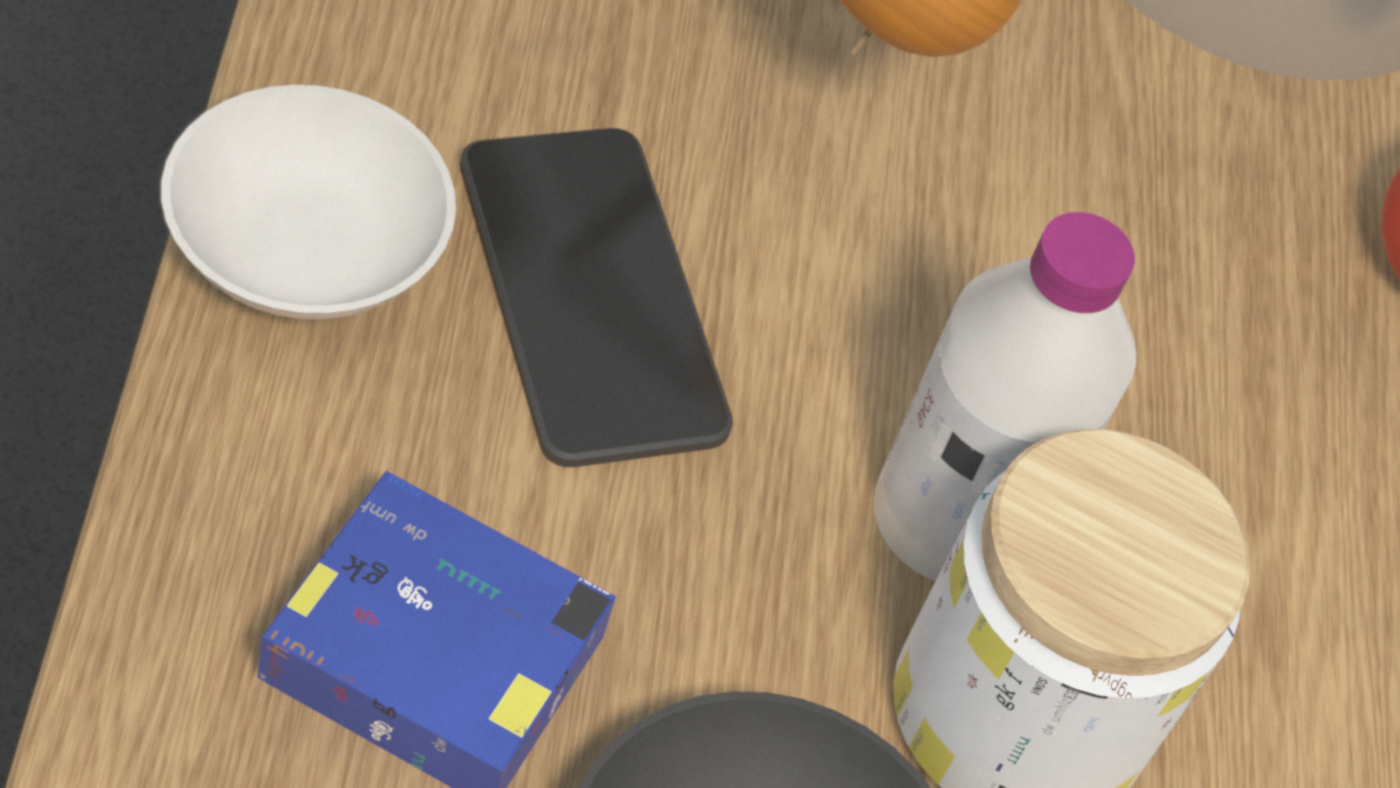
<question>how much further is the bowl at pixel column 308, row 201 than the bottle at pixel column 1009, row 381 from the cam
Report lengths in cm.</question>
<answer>12.6 cm.</answer>
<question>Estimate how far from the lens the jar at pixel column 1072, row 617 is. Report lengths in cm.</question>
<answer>77.8 cm.</answer>
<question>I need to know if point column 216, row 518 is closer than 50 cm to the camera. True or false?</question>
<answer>False.</answer>
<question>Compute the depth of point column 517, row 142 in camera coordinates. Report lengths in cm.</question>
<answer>98.4 cm.</answer>
